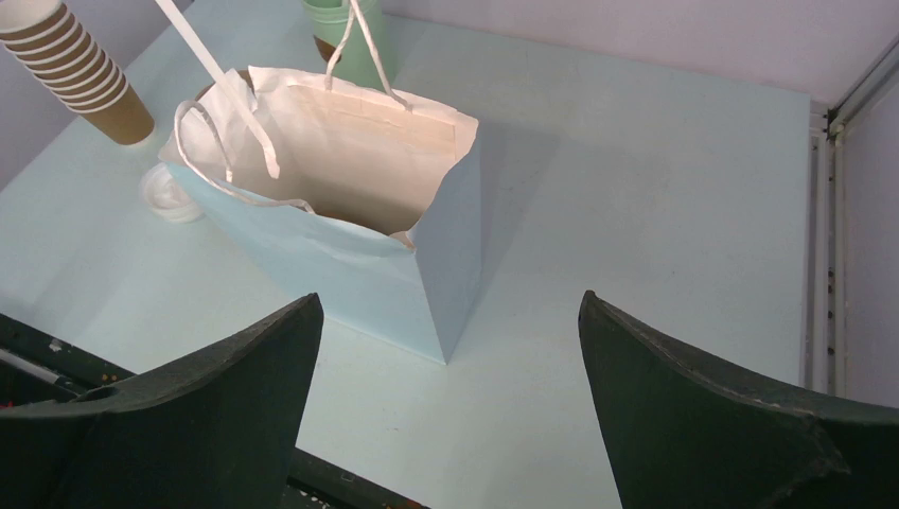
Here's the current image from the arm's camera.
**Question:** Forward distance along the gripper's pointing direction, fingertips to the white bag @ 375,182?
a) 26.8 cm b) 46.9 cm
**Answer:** a

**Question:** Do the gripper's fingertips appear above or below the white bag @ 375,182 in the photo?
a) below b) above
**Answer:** a

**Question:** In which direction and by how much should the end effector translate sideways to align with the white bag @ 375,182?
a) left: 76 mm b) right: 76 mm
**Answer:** a

